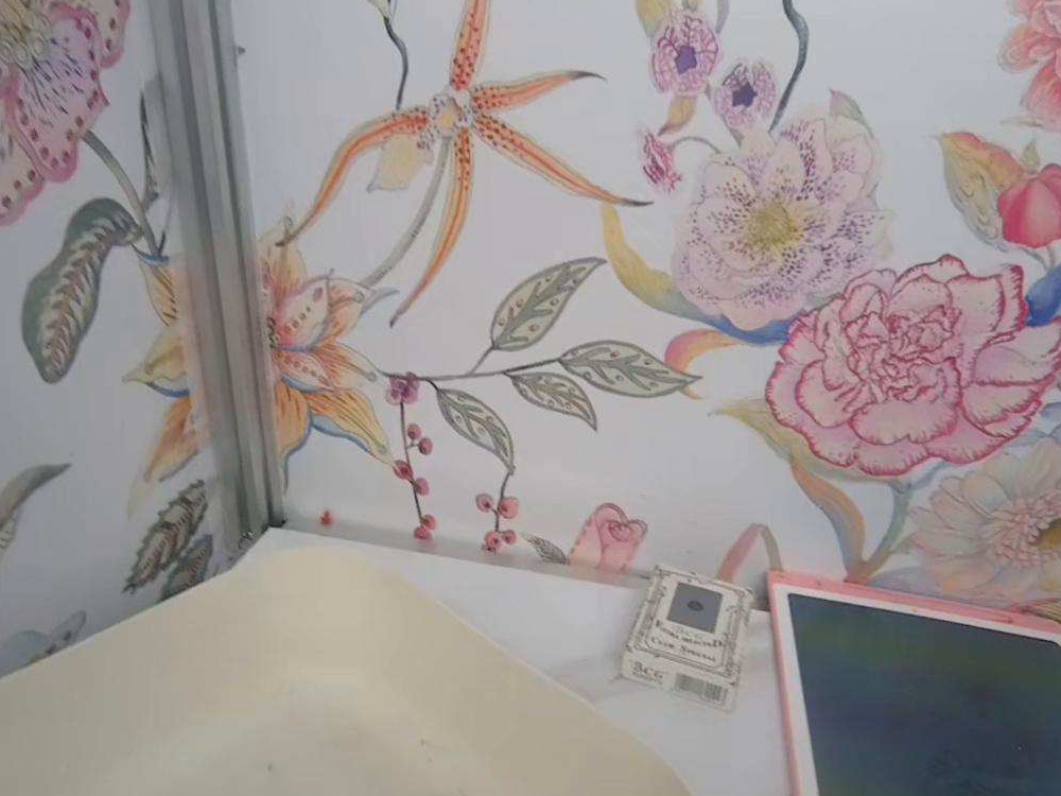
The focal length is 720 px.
So how far away from us is the tablet @ [955, 721] in this picture?
(a) 19.2 cm
(b) 39.2 cm
Answer: b
Give me the width of the small card @ [686, 636], please.
(a) 6.2 cm
(b) 3.9 cm
(c) 9.7 cm
(d) 15.4 cm
Answer: a
What's the depth to the small card @ [686, 636]?
(a) 69.6 cm
(b) 115.6 cm
(c) 42.0 cm
Answer: c
